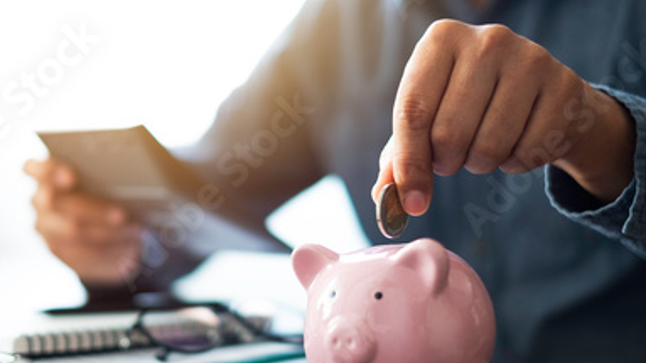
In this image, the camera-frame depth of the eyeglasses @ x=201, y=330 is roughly 75.4 centimeters.
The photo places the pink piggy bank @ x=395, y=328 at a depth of 53.8 centimeters.
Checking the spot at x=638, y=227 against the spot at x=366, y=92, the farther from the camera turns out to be the spot at x=366, y=92.
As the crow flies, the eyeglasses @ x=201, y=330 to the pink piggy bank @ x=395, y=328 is 23.8 centimeters.
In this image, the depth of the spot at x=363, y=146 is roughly 98.5 centimeters.
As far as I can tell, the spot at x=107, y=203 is 88.7 centimeters from the camera.
